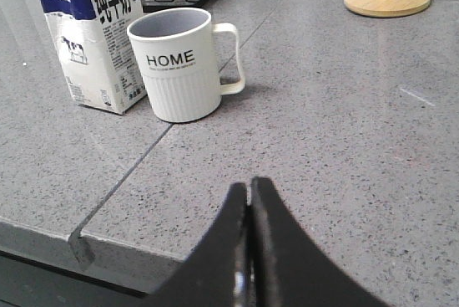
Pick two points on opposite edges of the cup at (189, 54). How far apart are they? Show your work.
Actual span ≈ 11.5 cm
Edges: (174, 8), (209, 113)
Span in the image = √((209 − 174)² + (113 − 8)²) = 111 px
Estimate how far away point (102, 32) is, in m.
0.403
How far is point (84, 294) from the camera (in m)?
0.325
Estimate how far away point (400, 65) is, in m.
0.471
